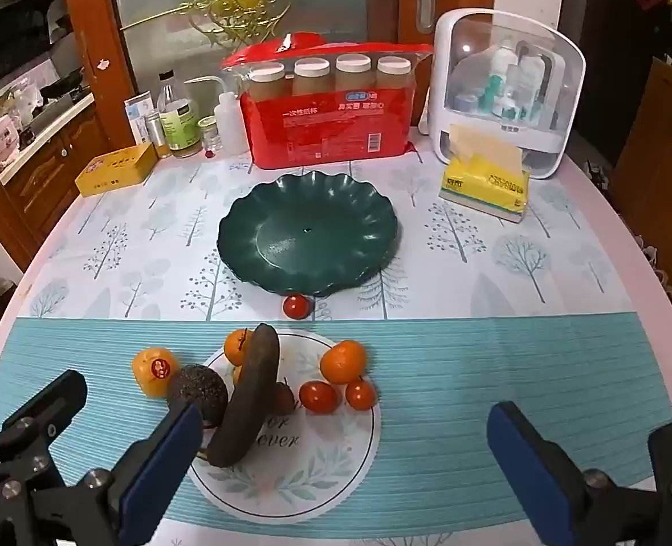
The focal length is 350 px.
Q: The yellow tin at x=116, y=169: more than 40 centimetres from the lens or not? Format: JSON
A: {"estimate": true}
Q: The white organizer at x=506, y=88: more than 30 centimetres from the lens or not? Format: JSON
A: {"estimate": true}
Q: The avocado at x=199, y=387: more than 20 centimetres from the lens or not? Format: JSON
A: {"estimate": true}
